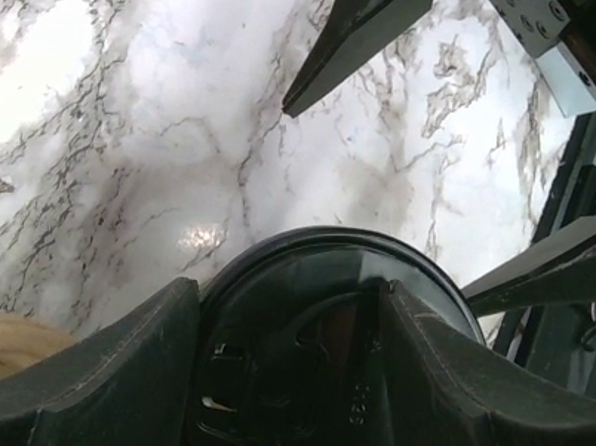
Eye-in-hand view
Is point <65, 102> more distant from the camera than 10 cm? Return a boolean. True
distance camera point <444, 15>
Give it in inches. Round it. About 14 in from the camera.
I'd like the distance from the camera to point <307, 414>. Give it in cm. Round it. Roughly 15 cm from the viewpoint.
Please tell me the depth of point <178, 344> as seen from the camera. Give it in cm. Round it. It's 13 cm away.
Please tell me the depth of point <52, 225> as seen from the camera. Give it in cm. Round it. Looks like 23 cm.
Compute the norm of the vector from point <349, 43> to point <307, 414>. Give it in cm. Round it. About 11 cm apart.
